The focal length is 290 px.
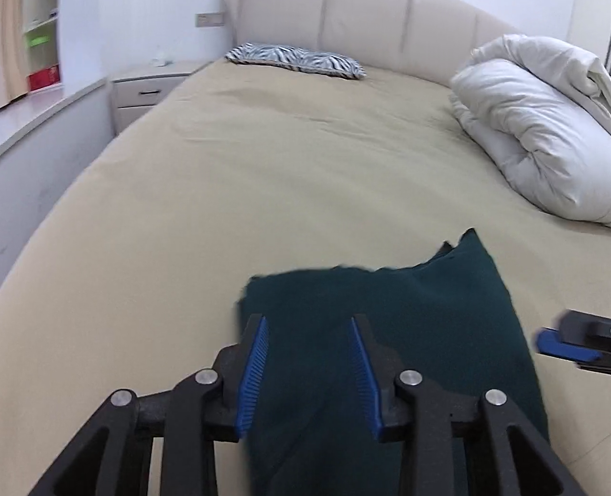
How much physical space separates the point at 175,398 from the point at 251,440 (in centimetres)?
11.5

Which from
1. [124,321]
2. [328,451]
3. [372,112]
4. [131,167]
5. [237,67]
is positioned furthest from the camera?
[237,67]

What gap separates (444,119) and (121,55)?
1.665m

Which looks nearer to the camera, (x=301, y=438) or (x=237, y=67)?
(x=301, y=438)

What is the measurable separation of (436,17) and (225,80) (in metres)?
1.223

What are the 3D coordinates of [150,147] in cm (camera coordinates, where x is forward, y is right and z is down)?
(41.2, -25.3, -16.4)

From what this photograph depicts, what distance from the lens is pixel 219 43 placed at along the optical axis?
50.71 inches

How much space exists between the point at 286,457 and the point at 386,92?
3.744 ft

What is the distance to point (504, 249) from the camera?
1.132 ft

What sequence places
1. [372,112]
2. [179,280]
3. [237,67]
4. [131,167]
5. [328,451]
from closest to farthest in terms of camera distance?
[328,451] < [179,280] < [131,167] < [372,112] < [237,67]

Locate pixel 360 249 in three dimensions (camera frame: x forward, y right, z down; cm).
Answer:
(30.1, 5.7, 0.1)

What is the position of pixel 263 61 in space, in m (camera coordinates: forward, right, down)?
(1.018, -0.174, -0.765)

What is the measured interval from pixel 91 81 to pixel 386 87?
1.432 meters

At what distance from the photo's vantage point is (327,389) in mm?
179

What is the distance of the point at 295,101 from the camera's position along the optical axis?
642 mm

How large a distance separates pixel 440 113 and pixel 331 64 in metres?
0.486

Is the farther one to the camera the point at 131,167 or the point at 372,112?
the point at 372,112

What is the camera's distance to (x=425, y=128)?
69.7cm

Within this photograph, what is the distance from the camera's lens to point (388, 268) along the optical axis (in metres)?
0.267

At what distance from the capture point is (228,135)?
463 mm

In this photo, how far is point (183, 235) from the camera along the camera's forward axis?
27.7 cm

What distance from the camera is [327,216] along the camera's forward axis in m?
0.332

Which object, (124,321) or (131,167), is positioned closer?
(124,321)
